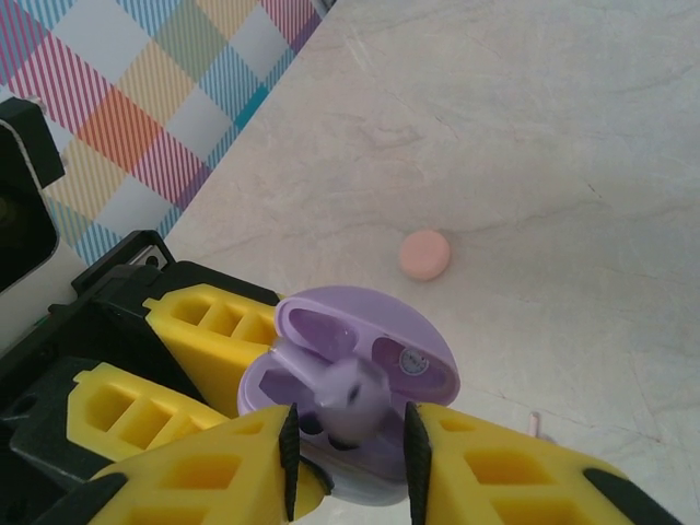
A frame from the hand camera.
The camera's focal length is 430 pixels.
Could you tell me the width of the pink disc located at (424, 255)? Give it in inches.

2.0

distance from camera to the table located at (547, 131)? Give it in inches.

16.2

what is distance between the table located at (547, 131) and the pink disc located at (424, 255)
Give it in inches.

6.8

